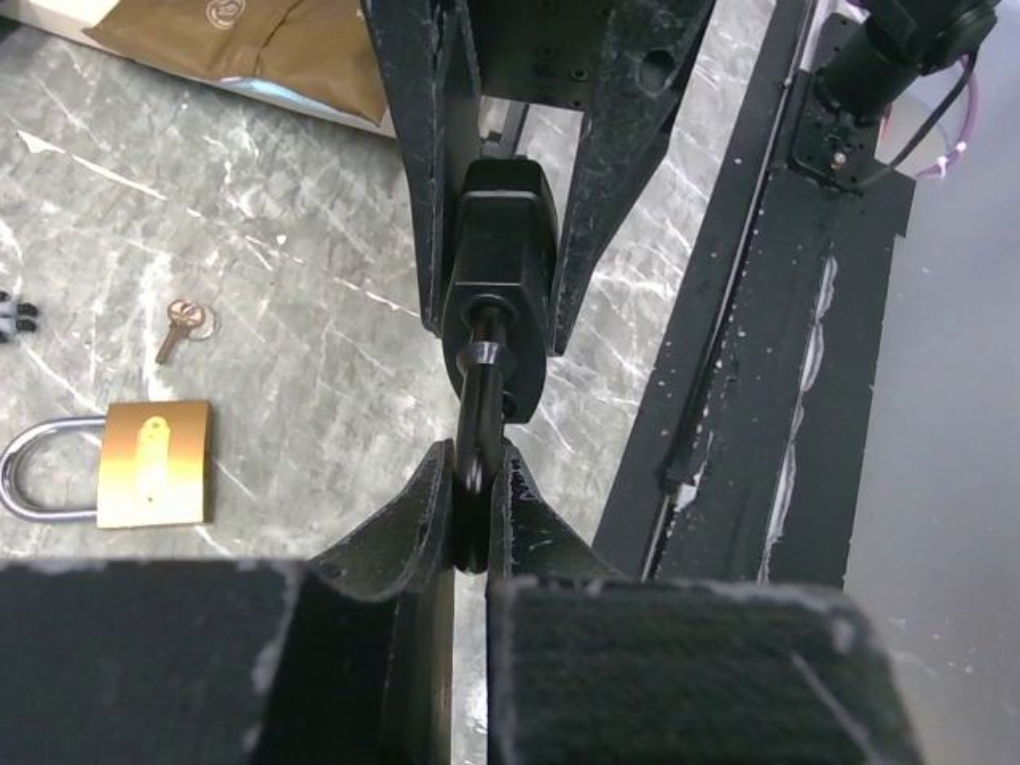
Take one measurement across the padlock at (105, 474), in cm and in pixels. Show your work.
Physical size ≈ 5.8 cm
Edges: (105, 416), (105, 528)
Size in pixels = 528 − 416 = 112 px
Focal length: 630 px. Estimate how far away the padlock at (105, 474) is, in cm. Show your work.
Distance from the camera = focal length × physical size / size in pixels = 630 × 5.8 / 112 = 32.6 cm
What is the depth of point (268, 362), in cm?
36.8
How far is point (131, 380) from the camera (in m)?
0.35
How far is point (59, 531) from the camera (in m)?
0.32
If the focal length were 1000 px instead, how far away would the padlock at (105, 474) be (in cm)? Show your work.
Distance from the camera = focal length × physical size / size in pixels = 1000 × 5.8 / 112 = 51.8 cm
